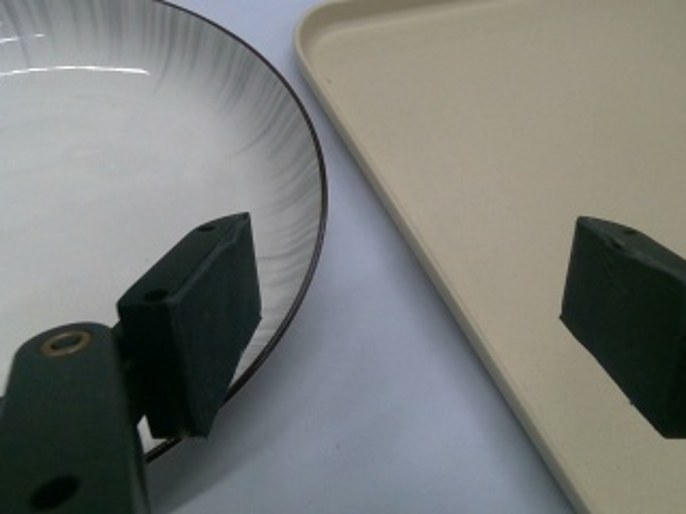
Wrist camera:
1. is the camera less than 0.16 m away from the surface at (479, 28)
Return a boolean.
false
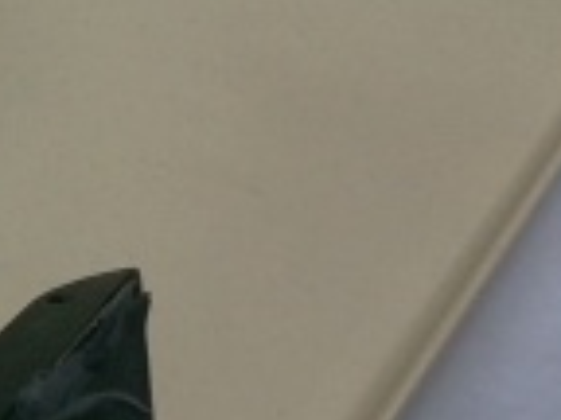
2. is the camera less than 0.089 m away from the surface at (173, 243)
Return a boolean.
false
